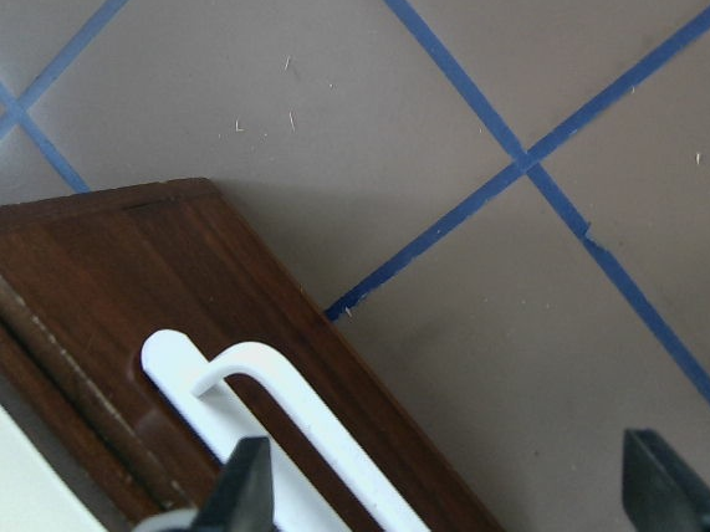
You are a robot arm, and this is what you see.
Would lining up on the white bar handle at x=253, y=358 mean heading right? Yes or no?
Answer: No.
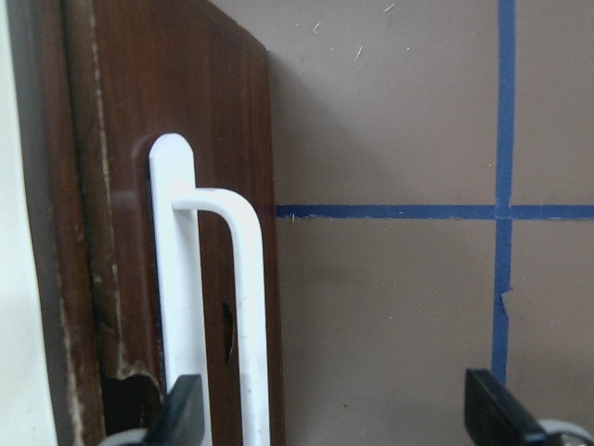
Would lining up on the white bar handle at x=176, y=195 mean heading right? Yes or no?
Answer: No.
